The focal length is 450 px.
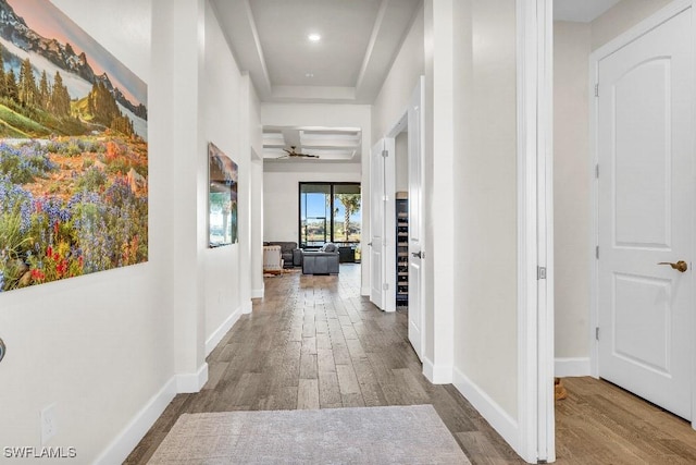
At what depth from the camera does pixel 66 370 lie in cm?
162

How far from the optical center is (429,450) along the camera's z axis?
2.12 metres

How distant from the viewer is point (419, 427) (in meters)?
2.36

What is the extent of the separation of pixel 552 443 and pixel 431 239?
4.92 ft

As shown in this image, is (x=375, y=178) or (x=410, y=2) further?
(x=375, y=178)

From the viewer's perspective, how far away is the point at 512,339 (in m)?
2.20

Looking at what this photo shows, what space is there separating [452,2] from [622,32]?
3.69ft

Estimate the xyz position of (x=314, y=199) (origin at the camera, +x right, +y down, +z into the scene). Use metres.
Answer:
(-0.98, -0.97, 13.38)

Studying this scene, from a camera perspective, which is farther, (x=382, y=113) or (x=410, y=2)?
(x=382, y=113)

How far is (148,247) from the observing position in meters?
2.39

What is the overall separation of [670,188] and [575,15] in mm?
1388

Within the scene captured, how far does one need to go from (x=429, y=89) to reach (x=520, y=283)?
5.60ft

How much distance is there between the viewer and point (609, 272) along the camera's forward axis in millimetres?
3094

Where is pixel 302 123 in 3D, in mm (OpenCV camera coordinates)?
(-659, -1587, 6598)

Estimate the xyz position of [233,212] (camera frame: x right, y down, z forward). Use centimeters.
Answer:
(-119, -20, 468)

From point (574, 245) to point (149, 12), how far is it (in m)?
3.11

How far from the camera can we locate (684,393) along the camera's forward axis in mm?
2512

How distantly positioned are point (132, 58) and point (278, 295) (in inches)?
205

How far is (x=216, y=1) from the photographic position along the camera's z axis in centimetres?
373

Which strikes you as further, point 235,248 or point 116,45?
point 235,248

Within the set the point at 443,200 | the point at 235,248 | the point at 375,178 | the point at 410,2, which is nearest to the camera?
the point at 443,200

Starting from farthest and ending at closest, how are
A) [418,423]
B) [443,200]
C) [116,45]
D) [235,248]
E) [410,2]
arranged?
[235,248], [410,2], [443,200], [418,423], [116,45]

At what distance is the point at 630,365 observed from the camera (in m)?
2.90
